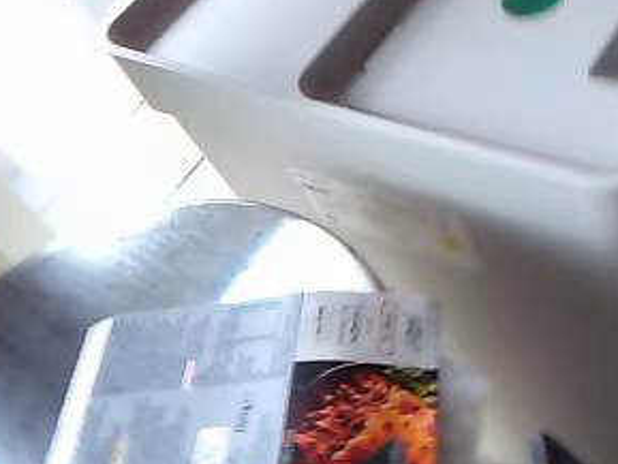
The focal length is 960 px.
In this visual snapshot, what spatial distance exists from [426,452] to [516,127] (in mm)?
183

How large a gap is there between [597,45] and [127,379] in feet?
0.938

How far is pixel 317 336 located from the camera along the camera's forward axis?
1.339ft

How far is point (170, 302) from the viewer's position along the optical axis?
1.627 feet

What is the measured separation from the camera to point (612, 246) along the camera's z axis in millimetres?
452

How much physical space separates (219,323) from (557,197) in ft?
0.544

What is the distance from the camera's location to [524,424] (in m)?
0.788

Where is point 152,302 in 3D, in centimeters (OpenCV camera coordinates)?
(-7.7, 3.6, 50.1)

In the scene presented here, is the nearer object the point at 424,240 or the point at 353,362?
the point at 353,362

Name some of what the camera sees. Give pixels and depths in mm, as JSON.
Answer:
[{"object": "sleeve", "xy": [251, 403], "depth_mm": 396}]

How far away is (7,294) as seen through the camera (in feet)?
1.793

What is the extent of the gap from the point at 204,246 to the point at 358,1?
178 millimetres

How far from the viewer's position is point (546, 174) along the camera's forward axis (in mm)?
434

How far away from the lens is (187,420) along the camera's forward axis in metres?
0.404

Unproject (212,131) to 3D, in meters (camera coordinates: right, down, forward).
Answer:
(-0.060, -0.064, 0.633)

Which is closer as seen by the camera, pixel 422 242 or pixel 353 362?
pixel 353 362

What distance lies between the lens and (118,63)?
0.628 m
